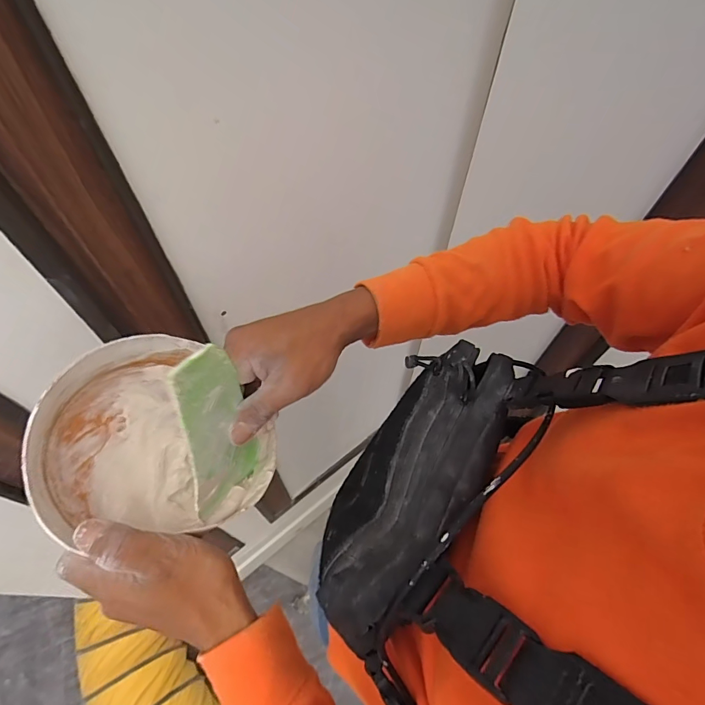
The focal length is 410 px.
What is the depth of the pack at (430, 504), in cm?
30.1
